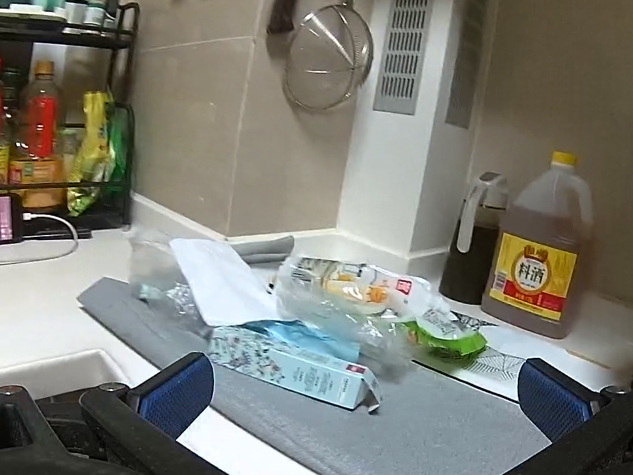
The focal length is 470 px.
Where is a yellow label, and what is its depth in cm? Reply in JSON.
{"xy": [532, 277], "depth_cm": 60.0}
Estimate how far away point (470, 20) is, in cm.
64.4
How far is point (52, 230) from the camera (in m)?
0.625
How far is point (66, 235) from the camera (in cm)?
63.8
